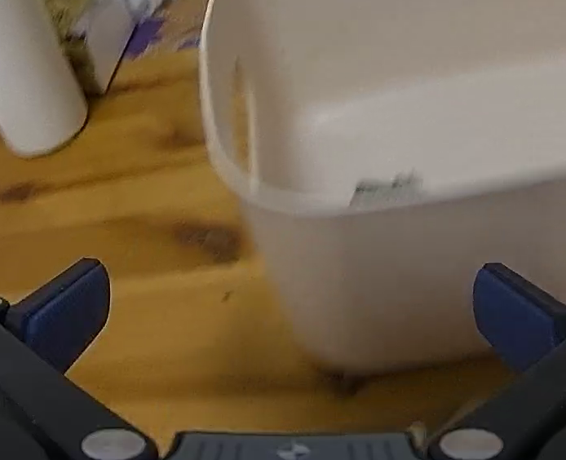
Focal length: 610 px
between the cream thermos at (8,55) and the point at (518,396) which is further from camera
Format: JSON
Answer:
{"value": "cream thermos at (8,55)"}
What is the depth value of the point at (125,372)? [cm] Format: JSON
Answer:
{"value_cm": 27.2}
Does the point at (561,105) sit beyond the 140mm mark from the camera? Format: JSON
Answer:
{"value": true}
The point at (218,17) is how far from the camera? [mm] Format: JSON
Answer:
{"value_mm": 249}
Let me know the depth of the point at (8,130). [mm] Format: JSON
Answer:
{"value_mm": 381}
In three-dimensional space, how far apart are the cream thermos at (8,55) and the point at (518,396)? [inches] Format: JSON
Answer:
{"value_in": 14.0}
